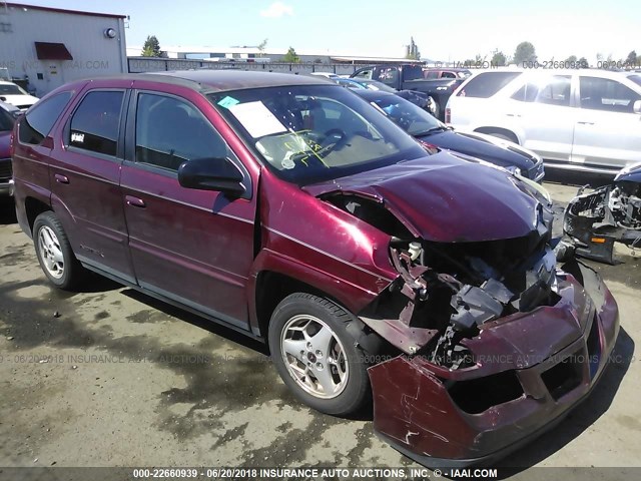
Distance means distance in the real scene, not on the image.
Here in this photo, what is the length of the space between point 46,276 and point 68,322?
0.95 m

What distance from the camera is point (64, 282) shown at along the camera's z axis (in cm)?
490

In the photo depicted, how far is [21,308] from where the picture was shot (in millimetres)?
4695

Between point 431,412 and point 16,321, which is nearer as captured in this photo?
point 431,412

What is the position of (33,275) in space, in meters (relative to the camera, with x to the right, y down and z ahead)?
(-2.90, 0.35, 5.47)

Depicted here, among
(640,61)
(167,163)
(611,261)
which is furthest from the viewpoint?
(640,61)

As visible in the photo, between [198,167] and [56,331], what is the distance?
86.2 inches

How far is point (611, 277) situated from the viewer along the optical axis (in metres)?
5.11

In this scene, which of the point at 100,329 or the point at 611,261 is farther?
the point at 611,261

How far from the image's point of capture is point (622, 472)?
105 inches

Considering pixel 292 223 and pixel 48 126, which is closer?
pixel 292 223

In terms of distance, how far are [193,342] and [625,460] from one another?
2.83 meters

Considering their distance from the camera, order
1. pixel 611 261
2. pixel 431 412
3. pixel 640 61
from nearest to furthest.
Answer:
pixel 431 412 → pixel 611 261 → pixel 640 61

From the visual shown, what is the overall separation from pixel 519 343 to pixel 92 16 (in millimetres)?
32460

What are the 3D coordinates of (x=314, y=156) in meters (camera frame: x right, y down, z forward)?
(-0.03, -0.52, 3.37)

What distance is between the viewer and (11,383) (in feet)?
11.8

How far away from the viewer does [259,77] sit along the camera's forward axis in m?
3.96

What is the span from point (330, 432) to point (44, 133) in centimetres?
350

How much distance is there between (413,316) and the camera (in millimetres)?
2619

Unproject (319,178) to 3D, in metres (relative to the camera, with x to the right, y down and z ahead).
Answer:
(0.00, -0.36, 3.20)

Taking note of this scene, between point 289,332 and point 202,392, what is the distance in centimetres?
76

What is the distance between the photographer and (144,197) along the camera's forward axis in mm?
3658

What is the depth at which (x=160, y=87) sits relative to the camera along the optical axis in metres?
3.70
